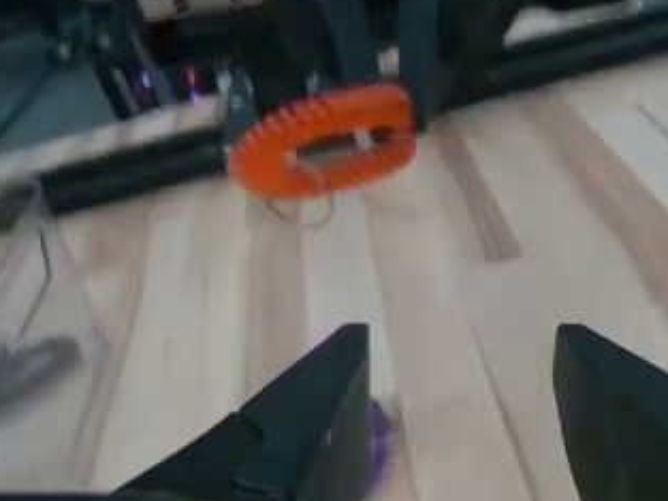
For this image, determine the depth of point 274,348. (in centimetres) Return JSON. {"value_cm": 39.8}
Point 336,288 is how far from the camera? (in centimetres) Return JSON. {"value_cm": 42.7}
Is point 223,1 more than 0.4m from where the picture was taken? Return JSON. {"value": false}
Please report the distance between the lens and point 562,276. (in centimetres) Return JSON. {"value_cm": 37.6}
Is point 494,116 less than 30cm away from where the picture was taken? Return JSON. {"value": false}
